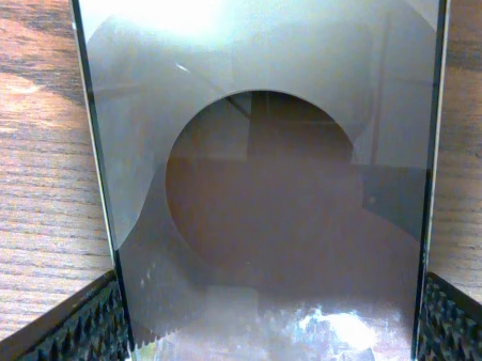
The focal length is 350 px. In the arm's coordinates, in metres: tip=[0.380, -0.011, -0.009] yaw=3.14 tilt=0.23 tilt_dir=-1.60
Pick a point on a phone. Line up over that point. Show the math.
Phone: at (263, 77)
Spot straight below the gripper: (276, 292)
Offset right in the picture ≈ -0.003 m
Offset up in the picture ≈ 0.056 m
Picture right, in the arm's axes = (cos(yaw), sin(yaw)) = (cos(3.14), sin(3.14)) = (-1.000, 0.002)
Picture up, in the arm's axes = (-sin(yaw), cos(yaw)) = (-0.002, -1.000)
Move = offset right × picture right + offset up × picture up = -0.003 × (-1.000, 0.002) + 0.056 × (-0.002, -1.000) = (0.003, -0.056) m
New position = tip + move = (0.380, -0.011) + (0.003, -0.056) = (0.383, -0.067) m
Distance to move = √(0.003² + (-0.056)²) = 0.056 m
Lined up before the move (within 0.02 m)? 0.056 ≥ 0.02, so no
